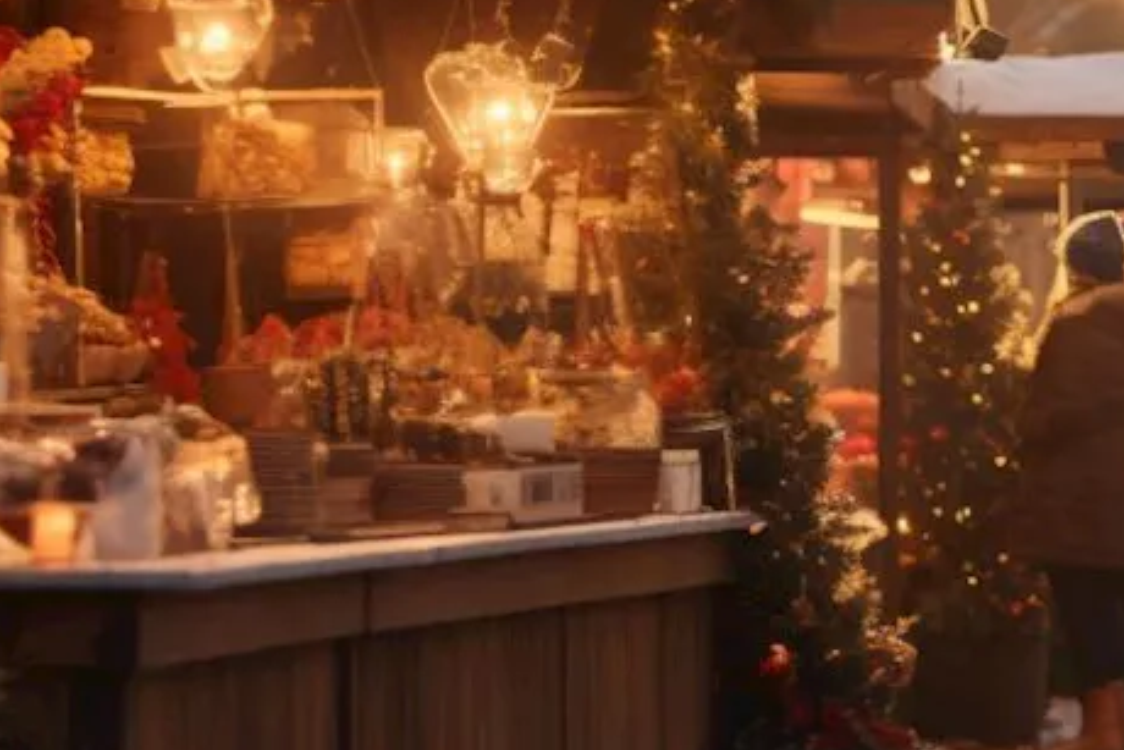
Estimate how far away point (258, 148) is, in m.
13.086
